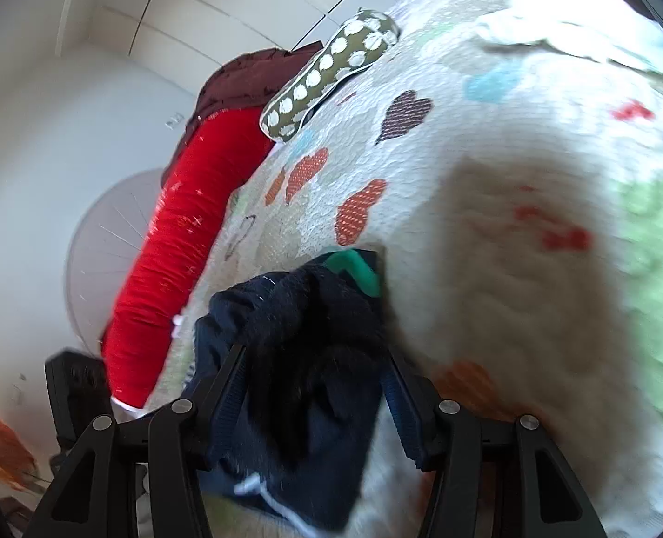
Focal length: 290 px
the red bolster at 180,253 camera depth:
25 in
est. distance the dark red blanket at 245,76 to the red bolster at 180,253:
24 in
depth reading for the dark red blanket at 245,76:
30 in
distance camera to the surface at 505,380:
3 in
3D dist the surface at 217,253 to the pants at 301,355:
21 in
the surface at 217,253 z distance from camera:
24 in
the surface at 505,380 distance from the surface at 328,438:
3 in
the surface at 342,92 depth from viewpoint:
19 in
